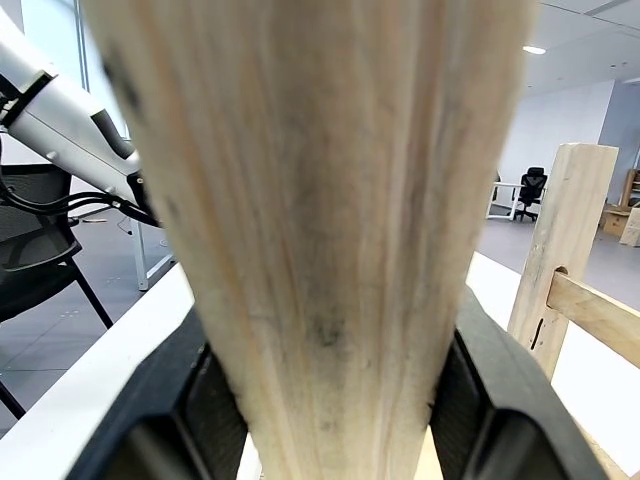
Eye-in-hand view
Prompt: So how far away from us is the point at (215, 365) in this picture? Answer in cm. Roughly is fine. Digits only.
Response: 6

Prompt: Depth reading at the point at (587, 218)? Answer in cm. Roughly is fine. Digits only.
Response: 20

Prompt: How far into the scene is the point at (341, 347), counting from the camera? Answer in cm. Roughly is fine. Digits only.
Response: 6

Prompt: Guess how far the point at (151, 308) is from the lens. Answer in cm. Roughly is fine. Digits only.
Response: 43

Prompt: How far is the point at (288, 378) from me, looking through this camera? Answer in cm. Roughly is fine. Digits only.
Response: 6

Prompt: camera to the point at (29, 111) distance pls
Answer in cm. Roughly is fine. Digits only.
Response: 24

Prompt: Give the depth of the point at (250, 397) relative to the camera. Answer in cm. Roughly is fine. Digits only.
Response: 7

